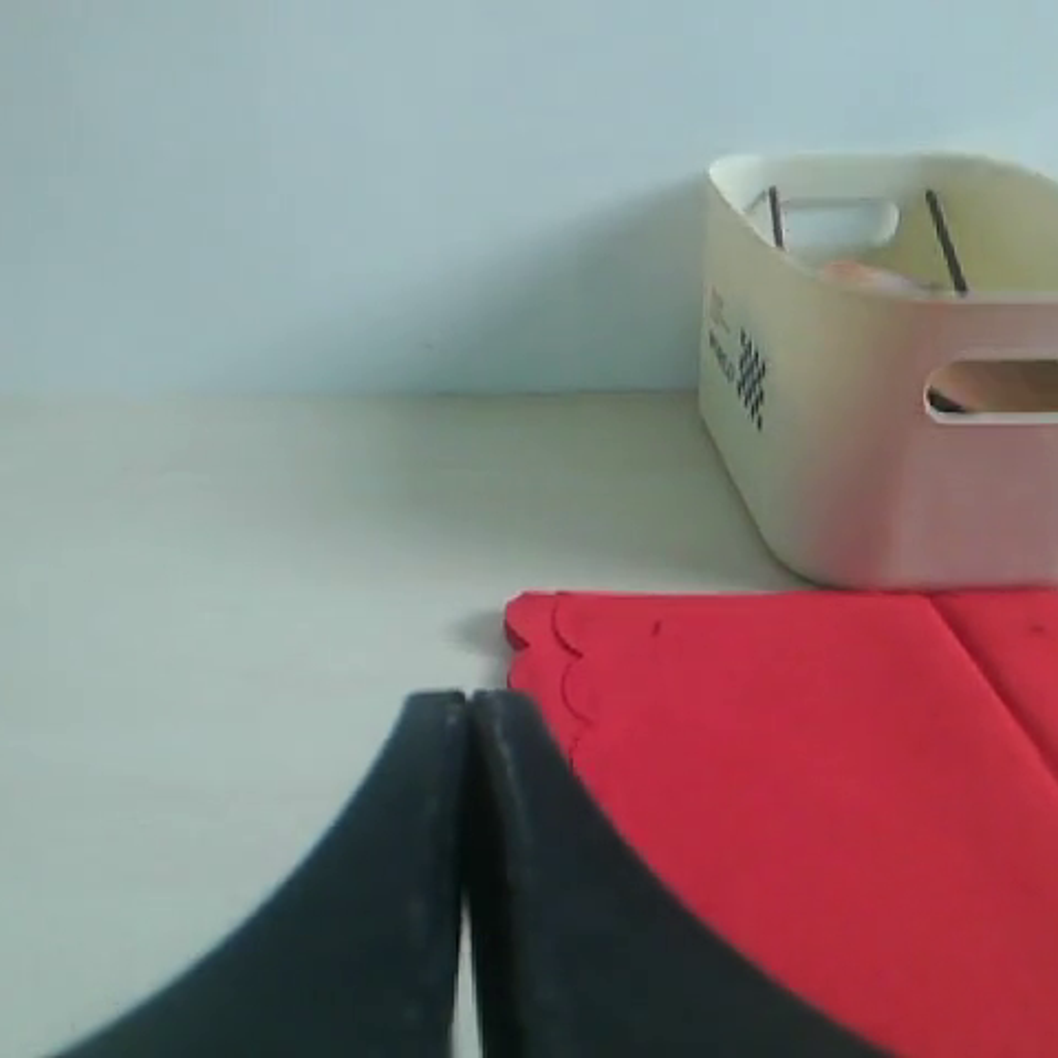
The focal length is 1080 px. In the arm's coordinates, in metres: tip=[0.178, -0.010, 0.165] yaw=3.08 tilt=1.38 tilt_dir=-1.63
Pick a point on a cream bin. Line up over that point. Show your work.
Cream bin: at (933, 375)
Going straight down, the gripper lands: below the image
Offset right in the image: about 0.180 m
Offset up in the image: about 0.304 m
Image right, in the arm's axes = (cos(yaw), sin(yaw)) = (cos(3.08), sin(3.08)) = (-0.998, 0.062)
Image up, in the arm's axes = (-sin(yaw), cos(yaw)) = (-0.062, -0.998)
Move = offset right * image right + offset up * image up = 0.180 * (-0.998, 0.062) + 0.304 * (-0.062, -0.998) = (-0.198, -0.292) m
Goal = tip + move = (0.178, -0.010) + (-0.198, -0.292) = (-0.020, -0.302) m
Length of the move = sqrt((-0.198)^2 + (-0.292)^2) = 0.353 m
Lined up already (within 0.02 m)? 0.353 >= 0.02, so no
